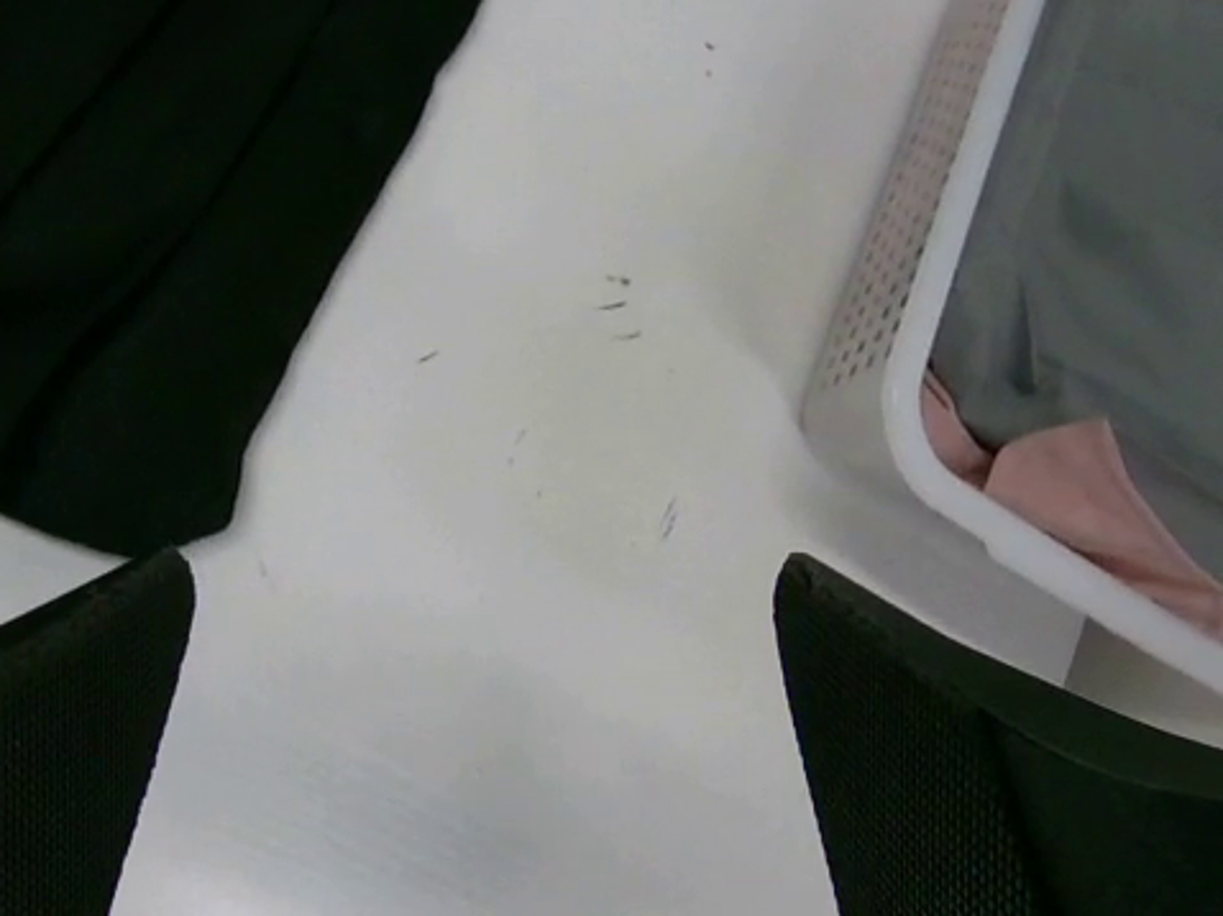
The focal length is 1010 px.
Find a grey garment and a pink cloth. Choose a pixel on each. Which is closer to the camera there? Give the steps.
Grey garment: pixel (1137, 277), depth ~ 38.6 cm
Pink cloth: pixel (1063, 477), depth ~ 34.9 cm
Compare the depths: 34.9 < 38.6
Answer: pink cloth
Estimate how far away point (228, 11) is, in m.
0.346
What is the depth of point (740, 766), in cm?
41.4
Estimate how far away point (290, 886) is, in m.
0.345
